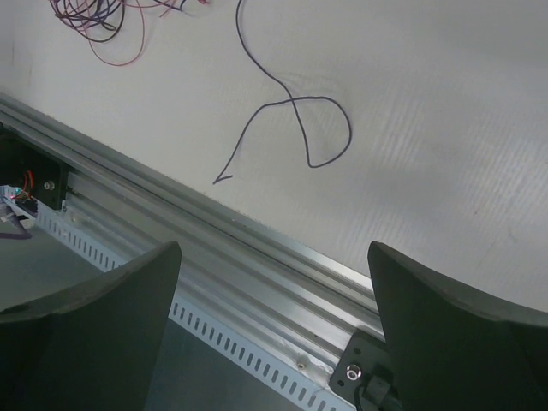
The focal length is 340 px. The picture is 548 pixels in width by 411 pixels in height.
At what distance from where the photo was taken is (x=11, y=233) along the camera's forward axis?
534 millimetres

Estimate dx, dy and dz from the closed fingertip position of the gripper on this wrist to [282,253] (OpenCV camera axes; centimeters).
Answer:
(1.1, 2.8, 18.4)

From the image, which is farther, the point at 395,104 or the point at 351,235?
the point at 351,235

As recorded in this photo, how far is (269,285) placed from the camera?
346mm

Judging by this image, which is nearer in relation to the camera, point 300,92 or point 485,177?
point 485,177

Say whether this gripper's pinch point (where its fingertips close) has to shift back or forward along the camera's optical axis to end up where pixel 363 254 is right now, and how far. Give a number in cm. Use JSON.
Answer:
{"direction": "forward", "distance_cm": 14.8}

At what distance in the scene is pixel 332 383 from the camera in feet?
1.060

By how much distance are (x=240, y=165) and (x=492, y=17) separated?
9.17 inches

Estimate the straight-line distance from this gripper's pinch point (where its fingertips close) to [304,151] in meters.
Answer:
0.171

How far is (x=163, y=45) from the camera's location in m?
0.346

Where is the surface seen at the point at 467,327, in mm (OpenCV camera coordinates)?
(42, 26, 71)

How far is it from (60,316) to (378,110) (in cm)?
26.2

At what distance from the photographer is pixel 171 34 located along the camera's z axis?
1.114ft

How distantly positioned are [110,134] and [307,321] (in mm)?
317

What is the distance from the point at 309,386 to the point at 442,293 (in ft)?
1.019

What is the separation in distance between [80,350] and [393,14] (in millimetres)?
289

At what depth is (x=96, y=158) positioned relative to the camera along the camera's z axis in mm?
421

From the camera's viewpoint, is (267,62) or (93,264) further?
(93,264)

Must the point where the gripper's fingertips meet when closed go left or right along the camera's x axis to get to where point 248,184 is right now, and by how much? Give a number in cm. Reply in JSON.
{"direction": "left", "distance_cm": 2.3}

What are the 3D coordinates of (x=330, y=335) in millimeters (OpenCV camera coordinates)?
(57, 126, 324)

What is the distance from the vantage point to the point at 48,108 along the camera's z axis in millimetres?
440

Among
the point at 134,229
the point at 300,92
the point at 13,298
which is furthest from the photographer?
the point at 13,298

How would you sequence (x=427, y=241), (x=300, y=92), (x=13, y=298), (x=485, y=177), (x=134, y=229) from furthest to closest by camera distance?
(x=13, y=298) > (x=134, y=229) > (x=300, y=92) > (x=427, y=241) > (x=485, y=177)

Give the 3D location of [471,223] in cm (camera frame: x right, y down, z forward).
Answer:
(15.6, 1.3, 25.6)

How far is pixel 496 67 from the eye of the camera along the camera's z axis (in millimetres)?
231

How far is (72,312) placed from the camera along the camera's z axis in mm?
70

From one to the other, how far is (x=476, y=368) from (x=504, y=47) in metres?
0.247
